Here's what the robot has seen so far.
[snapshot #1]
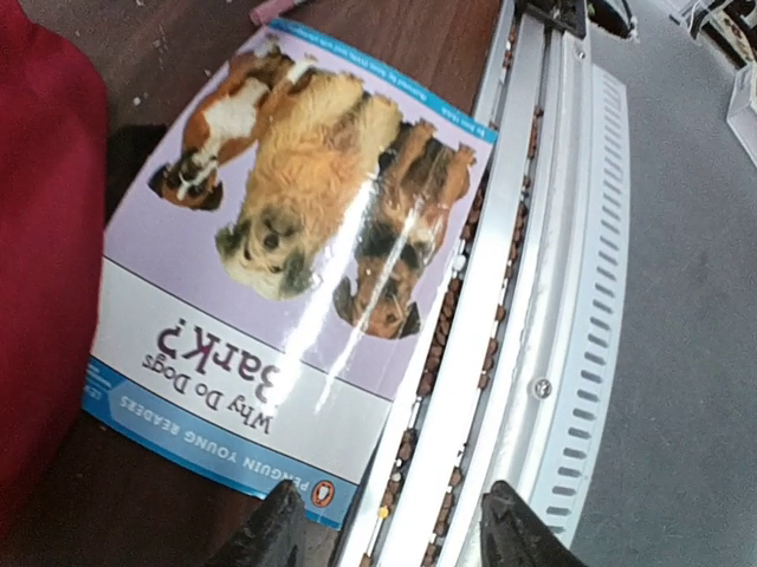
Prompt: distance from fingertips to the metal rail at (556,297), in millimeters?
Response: About 158 millimetres

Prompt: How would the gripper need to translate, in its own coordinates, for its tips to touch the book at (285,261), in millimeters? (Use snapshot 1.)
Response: 46 millimetres to the left; 31 millimetres up; 95 millimetres forward

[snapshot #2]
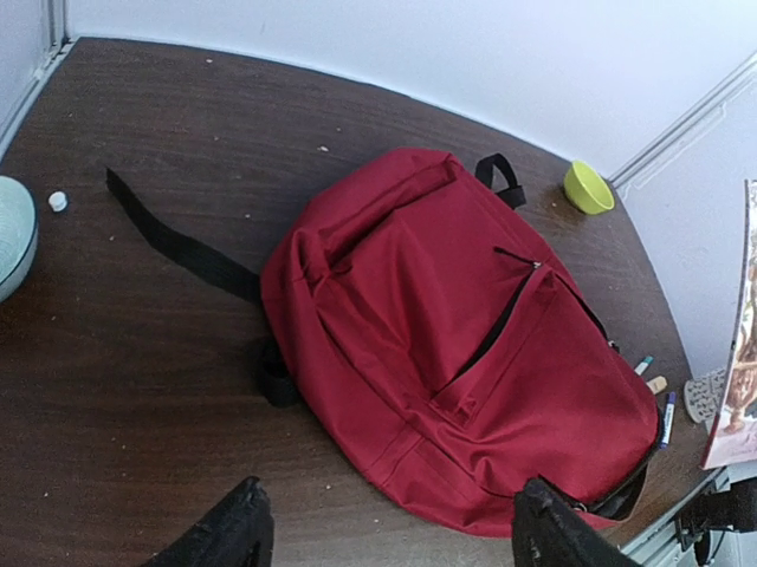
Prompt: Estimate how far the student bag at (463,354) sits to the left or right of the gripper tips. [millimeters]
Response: 58 millimetres to the right

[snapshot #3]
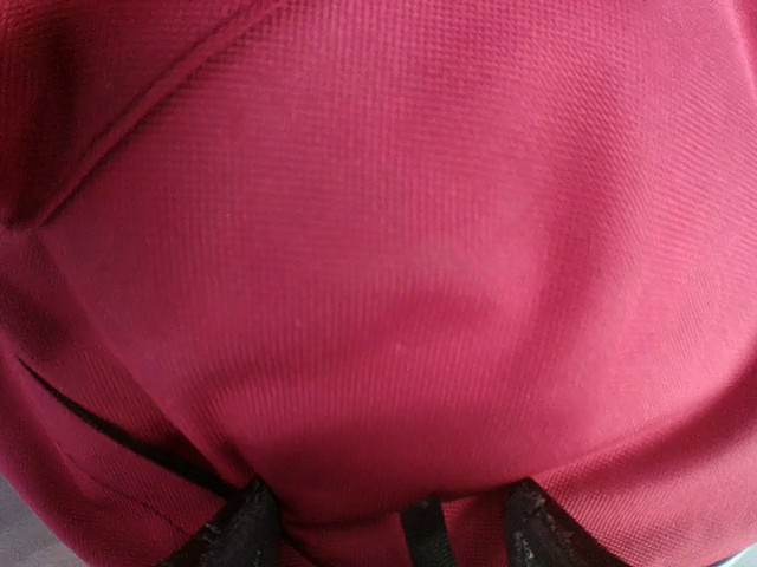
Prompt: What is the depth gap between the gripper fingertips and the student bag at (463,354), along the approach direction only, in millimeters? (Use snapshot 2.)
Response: About 208 millimetres

